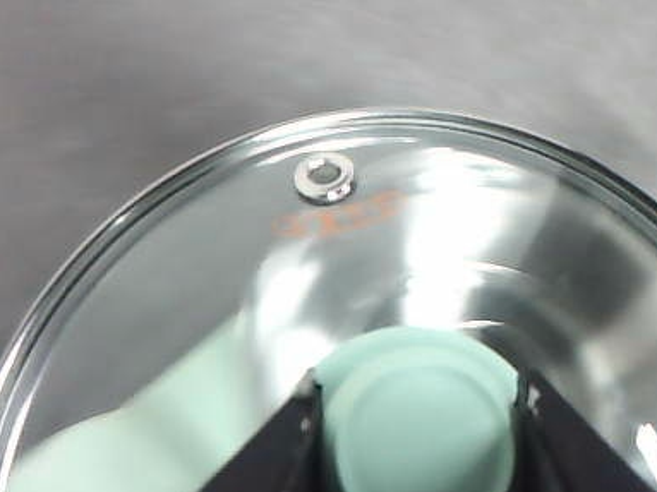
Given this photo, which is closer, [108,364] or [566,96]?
[108,364]

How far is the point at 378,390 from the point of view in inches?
4.34

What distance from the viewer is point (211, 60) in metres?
0.442

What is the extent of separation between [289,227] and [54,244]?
26.1 cm

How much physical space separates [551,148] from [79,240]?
11.47 inches

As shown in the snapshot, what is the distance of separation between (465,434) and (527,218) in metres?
0.078

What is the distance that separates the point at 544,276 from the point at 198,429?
6.50 inches

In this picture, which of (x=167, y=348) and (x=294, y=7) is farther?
(x=294, y=7)

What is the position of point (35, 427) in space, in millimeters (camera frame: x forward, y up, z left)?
(156, -34, 54)

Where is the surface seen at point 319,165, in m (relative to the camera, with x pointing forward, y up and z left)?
(0.175, 0.018, 0.002)

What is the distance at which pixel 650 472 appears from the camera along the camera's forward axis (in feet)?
0.521

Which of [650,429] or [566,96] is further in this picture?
[566,96]

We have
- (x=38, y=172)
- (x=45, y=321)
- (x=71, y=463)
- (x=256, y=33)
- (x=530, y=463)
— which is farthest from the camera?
(x=256, y=33)

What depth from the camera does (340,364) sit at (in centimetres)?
11.7

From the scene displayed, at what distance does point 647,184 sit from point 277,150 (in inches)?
11.99

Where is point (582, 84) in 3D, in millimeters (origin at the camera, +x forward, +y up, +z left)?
(436, 94, -147)

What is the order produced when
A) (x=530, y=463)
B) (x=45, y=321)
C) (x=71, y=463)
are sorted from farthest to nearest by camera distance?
(x=71, y=463), (x=45, y=321), (x=530, y=463)

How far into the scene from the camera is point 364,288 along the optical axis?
0.180 meters

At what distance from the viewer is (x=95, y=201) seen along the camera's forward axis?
41.3 centimetres

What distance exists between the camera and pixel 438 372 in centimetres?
11.1

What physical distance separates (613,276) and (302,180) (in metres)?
0.072

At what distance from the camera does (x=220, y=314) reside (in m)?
0.180

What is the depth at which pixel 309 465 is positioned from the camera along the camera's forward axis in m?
0.105
